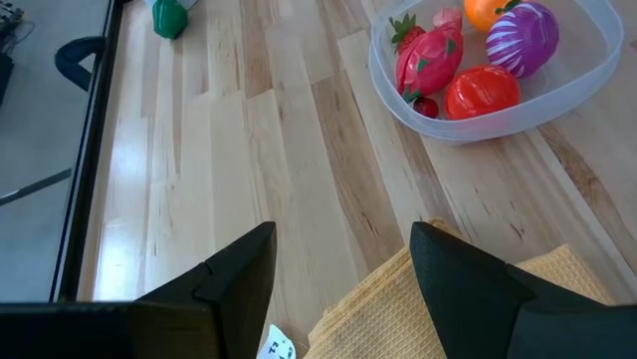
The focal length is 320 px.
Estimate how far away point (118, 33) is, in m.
0.59
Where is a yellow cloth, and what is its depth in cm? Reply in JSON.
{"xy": [376, 325], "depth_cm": 21.4}
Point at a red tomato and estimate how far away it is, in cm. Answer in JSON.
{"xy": [483, 91], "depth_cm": 25.1}
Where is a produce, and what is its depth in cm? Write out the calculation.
Location: (523, 39)
Opposite edges: (500, 17), (545, 62)
Size in the image = √((545 − 500)² + (62 − 17)²) = 64 px
Actual size ≈ 4.9 cm
Distance = focal length × actual size ÷ size in the image = 320 × 4.9 ÷ 64 = 24.5 cm
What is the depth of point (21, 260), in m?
1.75
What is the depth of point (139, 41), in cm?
55.6
